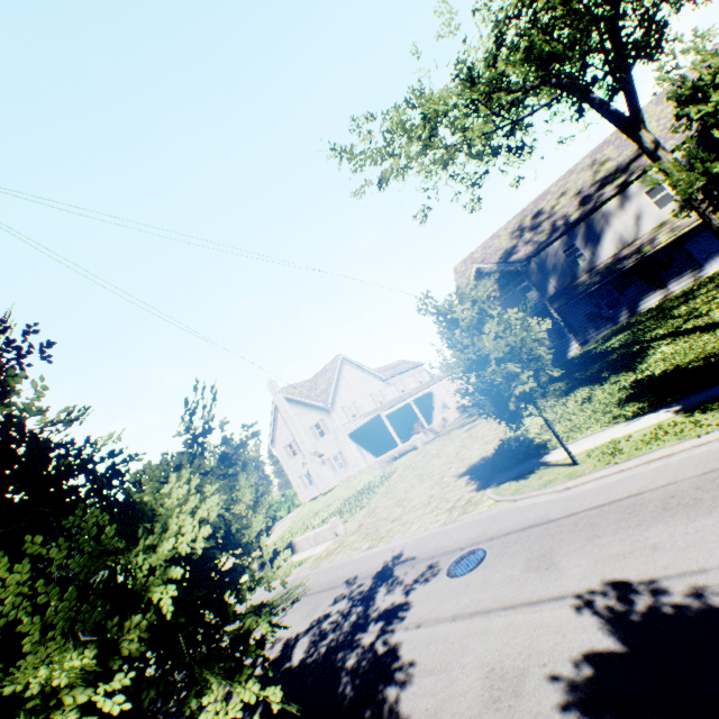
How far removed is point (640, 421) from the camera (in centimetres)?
1040

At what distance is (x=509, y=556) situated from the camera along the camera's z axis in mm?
7852

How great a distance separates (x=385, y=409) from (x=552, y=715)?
87.0ft

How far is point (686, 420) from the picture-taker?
28.9ft

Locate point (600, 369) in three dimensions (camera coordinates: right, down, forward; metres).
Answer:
(11.03, 0.44, 16.45)

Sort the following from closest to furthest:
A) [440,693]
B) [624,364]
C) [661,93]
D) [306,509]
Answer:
[440,693], [624,364], [661,93], [306,509]

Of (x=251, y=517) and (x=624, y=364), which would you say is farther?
(x=251, y=517)

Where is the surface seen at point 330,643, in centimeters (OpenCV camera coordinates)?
(-70, 698, 884)

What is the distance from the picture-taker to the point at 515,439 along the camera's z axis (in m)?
14.8

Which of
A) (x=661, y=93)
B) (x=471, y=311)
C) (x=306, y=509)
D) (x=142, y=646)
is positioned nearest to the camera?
(x=142, y=646)

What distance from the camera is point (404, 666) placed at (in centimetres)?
642

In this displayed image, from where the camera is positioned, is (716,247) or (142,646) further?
(716,247)

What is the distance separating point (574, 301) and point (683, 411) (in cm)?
1522

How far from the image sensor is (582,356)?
20438mm

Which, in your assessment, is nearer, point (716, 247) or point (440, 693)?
point (440, 693)

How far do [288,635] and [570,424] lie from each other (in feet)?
39.4

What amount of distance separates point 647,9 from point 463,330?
408 inches

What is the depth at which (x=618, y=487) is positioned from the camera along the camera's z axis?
26.2 feet

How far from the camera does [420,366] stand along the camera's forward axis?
163 feet

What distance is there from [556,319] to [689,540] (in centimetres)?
2075

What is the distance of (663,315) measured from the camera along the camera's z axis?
1792cm

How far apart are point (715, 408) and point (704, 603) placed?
6299mm

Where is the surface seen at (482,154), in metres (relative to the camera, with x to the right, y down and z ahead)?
(5.22, -8.70, 15.26)
